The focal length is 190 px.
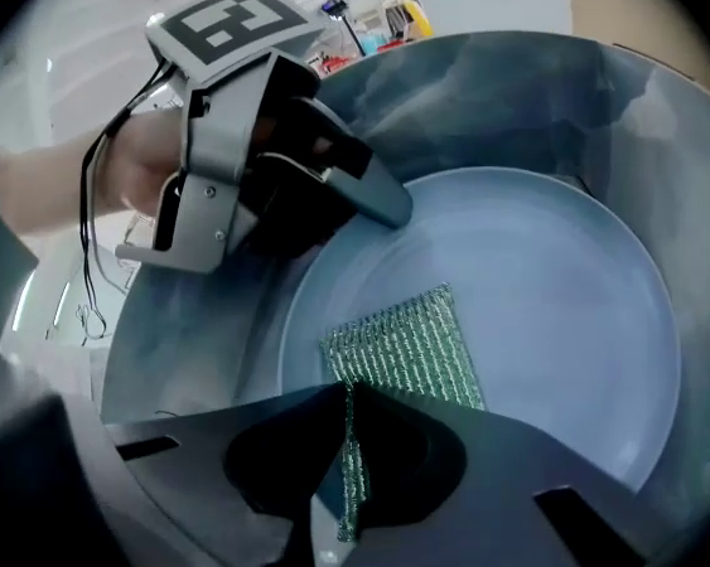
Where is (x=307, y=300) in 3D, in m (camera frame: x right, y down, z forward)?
(-0.034, 0.012, 0.134)

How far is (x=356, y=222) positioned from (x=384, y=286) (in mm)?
52

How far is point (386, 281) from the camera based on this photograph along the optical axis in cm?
14.3

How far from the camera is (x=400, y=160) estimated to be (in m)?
0.160

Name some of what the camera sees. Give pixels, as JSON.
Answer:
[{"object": "green mesh scrubber", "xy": [404, 350]}]

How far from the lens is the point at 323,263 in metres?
0.136

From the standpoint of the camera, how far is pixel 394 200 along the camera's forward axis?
11.7cm

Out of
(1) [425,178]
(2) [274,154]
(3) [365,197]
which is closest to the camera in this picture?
(2) [274,154]

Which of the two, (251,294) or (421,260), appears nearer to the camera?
(421,260)

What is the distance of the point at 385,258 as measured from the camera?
14.6cm

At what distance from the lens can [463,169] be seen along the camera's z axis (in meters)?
0.118

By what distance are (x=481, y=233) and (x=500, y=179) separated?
43 mm

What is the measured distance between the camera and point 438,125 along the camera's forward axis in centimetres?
12.3

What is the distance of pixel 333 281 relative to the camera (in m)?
0.142

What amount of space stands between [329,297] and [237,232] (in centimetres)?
7.9

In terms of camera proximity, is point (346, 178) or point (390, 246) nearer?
point (346, 178)

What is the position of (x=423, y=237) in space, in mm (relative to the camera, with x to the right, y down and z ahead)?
(53, -36, 141)

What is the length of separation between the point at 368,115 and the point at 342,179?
0.305 feet
